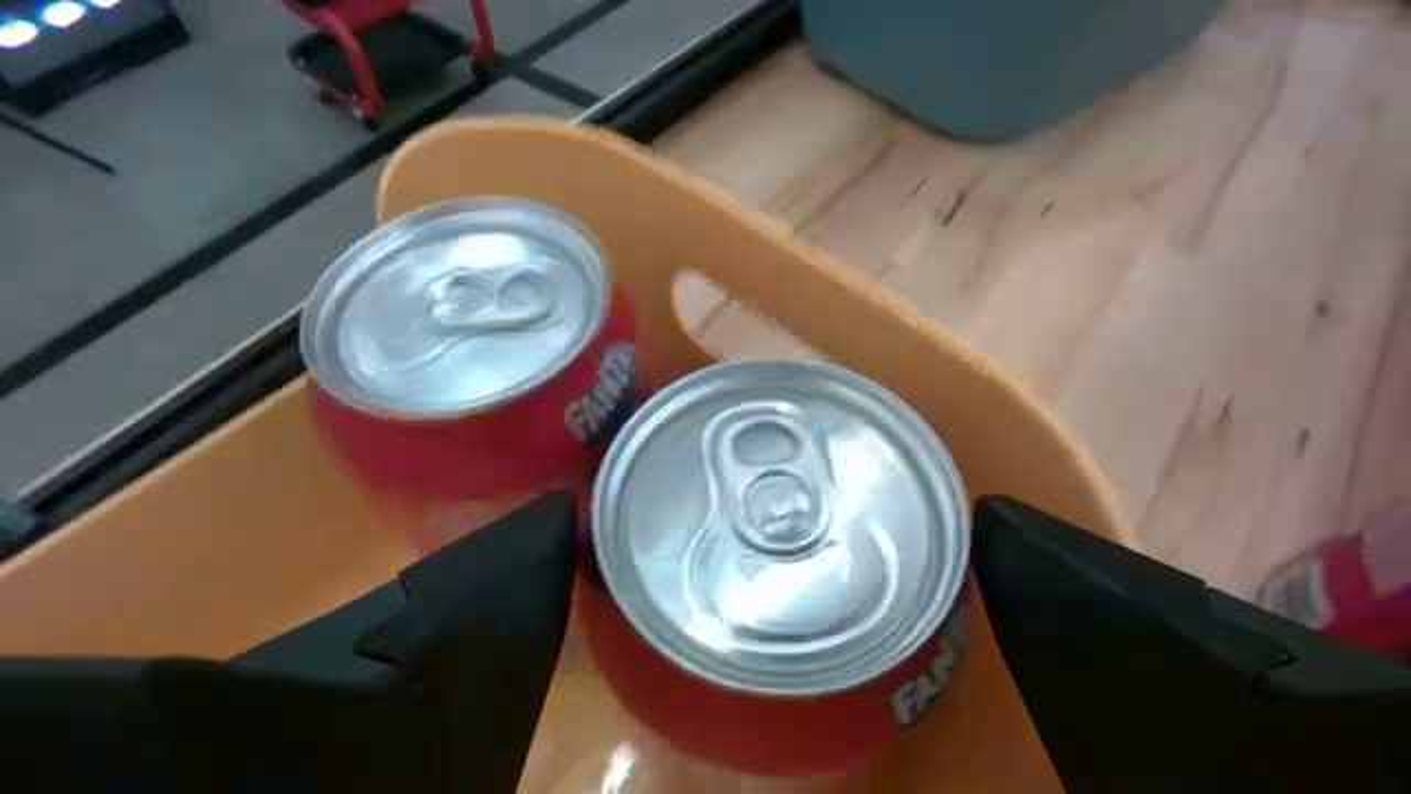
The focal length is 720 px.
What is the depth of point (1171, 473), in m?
0.260
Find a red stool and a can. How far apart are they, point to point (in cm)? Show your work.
Red stool: at (364, 62), depth ≈ 174.7 cm
Can: at (777, 616), depth ≈ 9.0 cm
Gap across the image ≈ 122.7 cm
Depth gap = 174.7 − 9.0 = 165.7 cm
Straight-line distance = √(gap across the image² + depth gap²) = √(122.7² + 165.7²) = 206.2 cm
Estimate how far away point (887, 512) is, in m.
0.099
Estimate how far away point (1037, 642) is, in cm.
8.8
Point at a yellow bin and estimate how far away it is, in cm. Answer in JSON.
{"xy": [237, 543], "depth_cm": 19.4}
